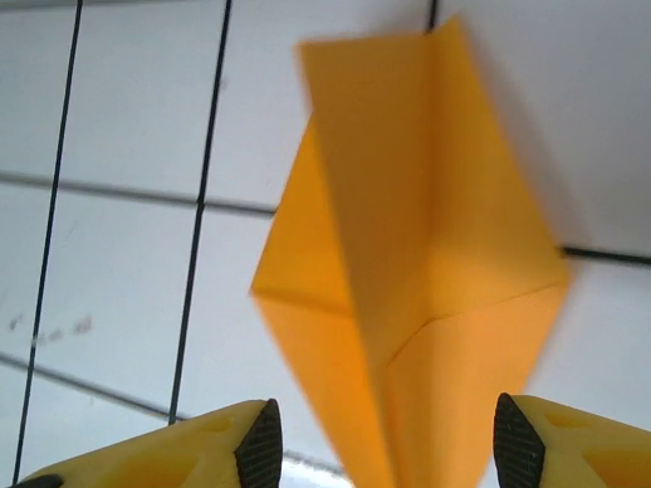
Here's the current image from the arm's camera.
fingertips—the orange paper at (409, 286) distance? 83 millimeters
